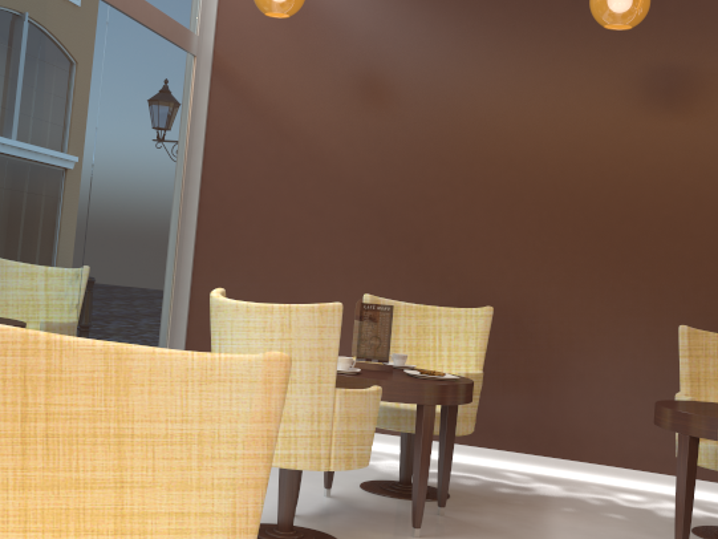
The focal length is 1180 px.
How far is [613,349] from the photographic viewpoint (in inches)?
293

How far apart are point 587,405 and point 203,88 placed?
3.27 metres

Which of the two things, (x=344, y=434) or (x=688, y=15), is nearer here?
(x=344, y=434)

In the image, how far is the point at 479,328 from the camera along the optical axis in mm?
6495

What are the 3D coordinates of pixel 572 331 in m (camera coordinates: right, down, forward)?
(1.32, 0.38, 7.51)

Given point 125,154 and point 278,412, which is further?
point 125,154

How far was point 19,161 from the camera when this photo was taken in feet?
18.2

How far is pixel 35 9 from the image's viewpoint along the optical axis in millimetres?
5537

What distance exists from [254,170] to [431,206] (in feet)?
4.06

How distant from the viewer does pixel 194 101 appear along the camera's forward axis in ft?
26.2

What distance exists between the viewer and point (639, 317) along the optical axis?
739 cm

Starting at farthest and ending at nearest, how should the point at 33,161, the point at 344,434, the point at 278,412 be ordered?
the point at 33,161, the point at 344,434, the point at 278,412

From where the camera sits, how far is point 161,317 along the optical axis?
7.76m

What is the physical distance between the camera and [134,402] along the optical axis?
6.87 feet

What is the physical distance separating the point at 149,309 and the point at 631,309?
3004 mm

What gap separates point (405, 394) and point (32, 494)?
10.8 ft

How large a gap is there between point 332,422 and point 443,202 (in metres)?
3.25

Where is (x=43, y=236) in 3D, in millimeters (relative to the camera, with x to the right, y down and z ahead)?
(-1606, -162, 5885)

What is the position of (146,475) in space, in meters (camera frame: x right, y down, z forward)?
(-0.37, 0.36, 2.06)

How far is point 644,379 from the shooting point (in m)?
7.37

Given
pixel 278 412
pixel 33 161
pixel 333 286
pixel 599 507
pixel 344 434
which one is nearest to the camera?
pixel 278 412

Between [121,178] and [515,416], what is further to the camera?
[515,416]

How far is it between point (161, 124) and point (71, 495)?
5.53 meters
